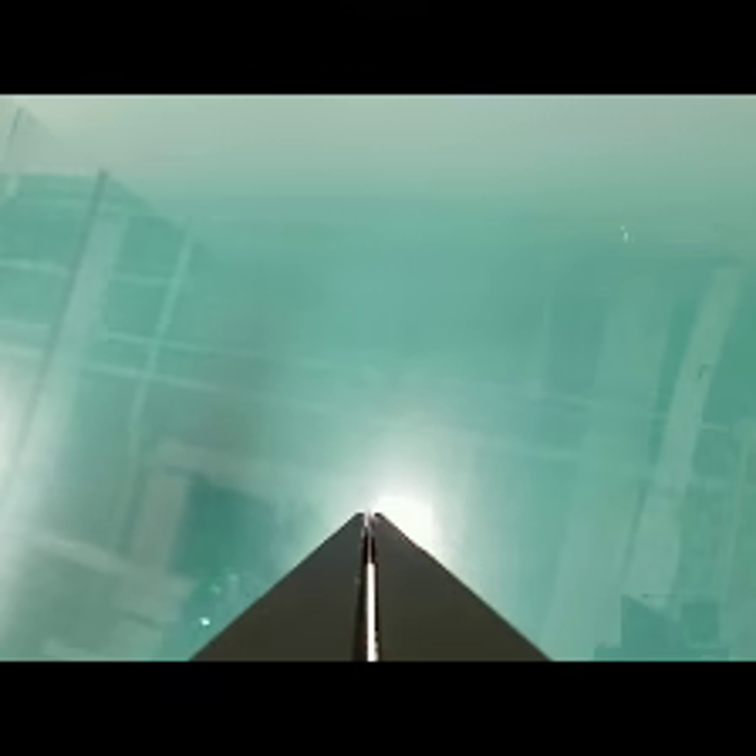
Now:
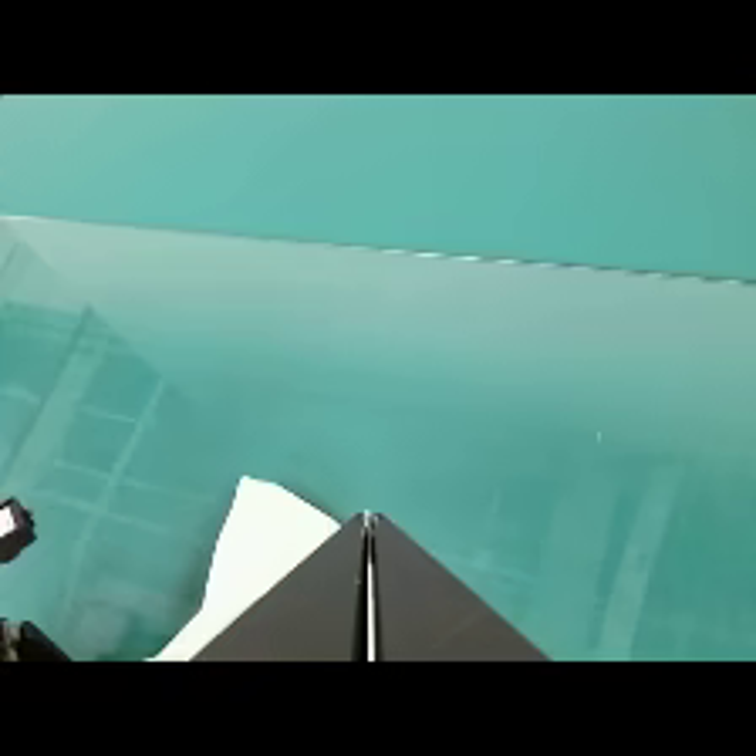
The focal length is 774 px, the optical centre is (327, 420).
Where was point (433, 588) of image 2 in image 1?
on the gripper
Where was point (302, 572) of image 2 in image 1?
on the gripper
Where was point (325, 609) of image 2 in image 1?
on the gripper
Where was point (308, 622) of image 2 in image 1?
on the gripper
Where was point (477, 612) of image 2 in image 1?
on the gripper
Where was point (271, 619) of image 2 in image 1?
on the gripper
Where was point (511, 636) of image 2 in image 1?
on the gripper
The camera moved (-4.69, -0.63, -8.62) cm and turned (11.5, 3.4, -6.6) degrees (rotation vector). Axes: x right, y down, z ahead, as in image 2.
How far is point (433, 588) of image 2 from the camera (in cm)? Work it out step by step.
Same point in image 1: it moves with the camera, so can't triangulate
Depth ≈ 12.6 cm
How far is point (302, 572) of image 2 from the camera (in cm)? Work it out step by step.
Same point in image 1: it moves with the camera, so can't triangulate
Depth ≈ 13.4 cm
